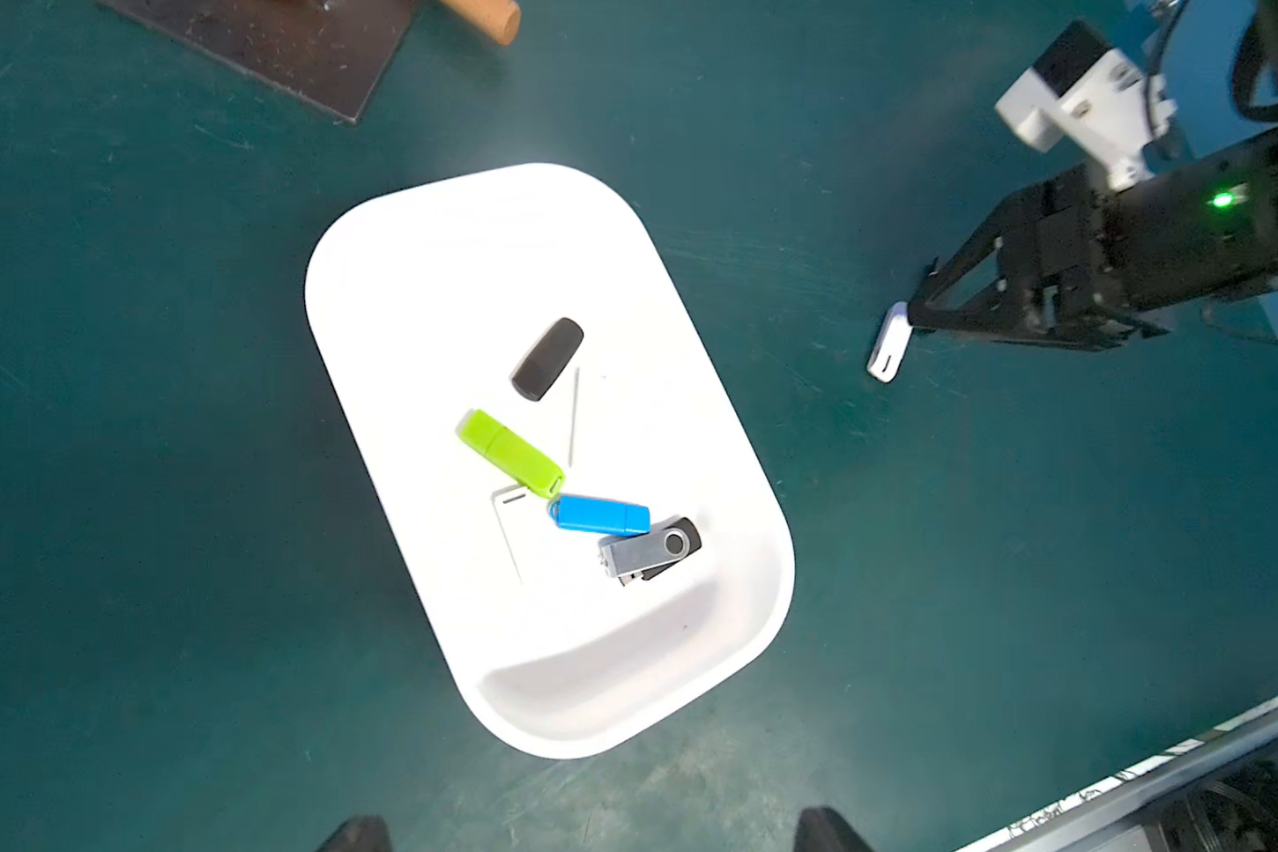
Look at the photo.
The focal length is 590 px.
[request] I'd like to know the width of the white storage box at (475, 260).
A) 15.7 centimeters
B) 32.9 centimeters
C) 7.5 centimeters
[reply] A) 15.7 centimeters
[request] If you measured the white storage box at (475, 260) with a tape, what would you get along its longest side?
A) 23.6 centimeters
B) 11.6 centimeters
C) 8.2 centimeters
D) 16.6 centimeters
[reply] A) 23.6 centimeters
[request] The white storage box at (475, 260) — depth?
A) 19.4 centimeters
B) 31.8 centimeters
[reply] B) 31.8 centimeters
